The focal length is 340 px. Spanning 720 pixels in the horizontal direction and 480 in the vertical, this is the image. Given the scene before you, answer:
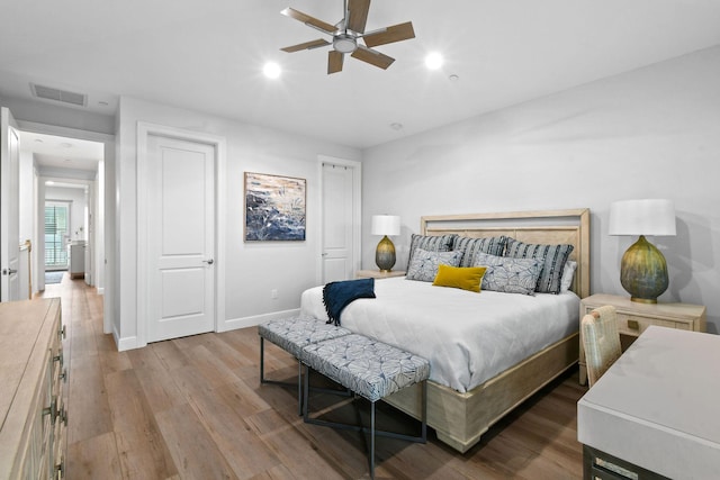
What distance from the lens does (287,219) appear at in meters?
4.67

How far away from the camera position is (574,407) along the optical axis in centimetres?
241

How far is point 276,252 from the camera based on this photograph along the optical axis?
4.59 metres

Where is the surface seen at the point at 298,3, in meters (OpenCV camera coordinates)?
(-0.38, -1.46, 2.11)

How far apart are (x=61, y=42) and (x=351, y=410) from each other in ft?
11.1

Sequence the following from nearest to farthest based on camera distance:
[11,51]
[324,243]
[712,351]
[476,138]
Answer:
1. [712,351]
2. [11,51]
3. [476,138]
4. [324,243]

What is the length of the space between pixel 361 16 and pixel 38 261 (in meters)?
8.16

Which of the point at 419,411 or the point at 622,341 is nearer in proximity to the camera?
the point at 419,411

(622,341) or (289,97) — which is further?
(289,97)

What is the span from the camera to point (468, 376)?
6.14 ft

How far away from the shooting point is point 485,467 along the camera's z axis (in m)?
1.79

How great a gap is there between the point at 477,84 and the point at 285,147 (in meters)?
2.57

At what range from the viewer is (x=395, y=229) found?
460 cm

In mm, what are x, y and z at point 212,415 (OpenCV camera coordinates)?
(-989, 1173, 2277)

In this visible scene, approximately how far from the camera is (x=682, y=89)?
8.80ft

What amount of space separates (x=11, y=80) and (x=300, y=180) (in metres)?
2.93

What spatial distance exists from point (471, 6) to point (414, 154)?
2637 millimetres

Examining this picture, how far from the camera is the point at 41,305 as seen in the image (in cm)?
165

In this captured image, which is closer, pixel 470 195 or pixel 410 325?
pixel 410 325

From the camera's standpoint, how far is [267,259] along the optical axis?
4.51 metres

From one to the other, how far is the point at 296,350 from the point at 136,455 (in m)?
1.01

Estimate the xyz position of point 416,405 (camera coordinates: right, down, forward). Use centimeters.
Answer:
(35, 102, 209)

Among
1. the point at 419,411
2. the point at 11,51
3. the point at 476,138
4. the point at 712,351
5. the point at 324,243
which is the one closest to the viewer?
the point at 712,351
